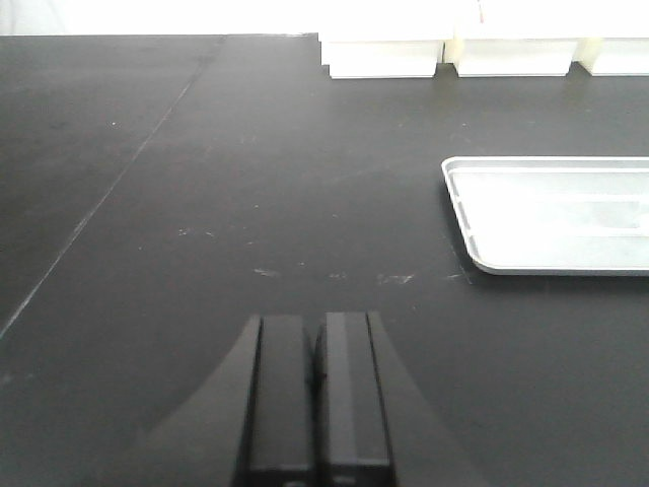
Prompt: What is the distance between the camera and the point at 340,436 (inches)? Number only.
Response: 3.0

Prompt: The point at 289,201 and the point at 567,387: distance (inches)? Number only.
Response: 9.2

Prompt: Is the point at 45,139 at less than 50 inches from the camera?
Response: Yes

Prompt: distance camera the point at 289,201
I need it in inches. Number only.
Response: 16.0

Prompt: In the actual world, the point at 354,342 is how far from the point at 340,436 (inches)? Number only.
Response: 1.0

